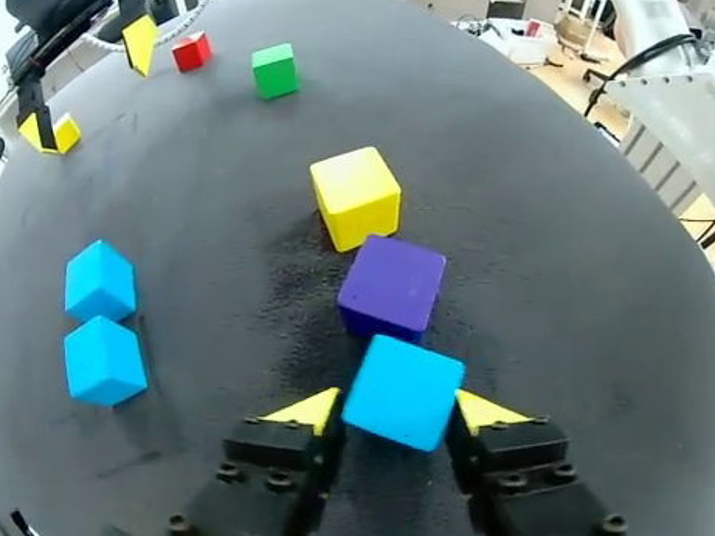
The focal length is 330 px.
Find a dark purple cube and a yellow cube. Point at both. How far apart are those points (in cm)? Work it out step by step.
Dark purple cube: at (394, 287), depth ≈ 11.0 cm
Yellow cube: at (357, 195), depth ≈ 12.6 cm
Difference across the image ≈ 3.8 cm
Depth difference = 12.6 - 11.0 = 1.6 cm
Total distance = √(difference across the image² + depth difference²) = √(3.8² + 1.6²) = 4.1 cm
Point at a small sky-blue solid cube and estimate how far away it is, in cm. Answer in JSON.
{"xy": [404, 391], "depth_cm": 9.2}
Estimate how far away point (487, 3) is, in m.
1.413
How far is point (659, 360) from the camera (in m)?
0.127
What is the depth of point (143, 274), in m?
0.139
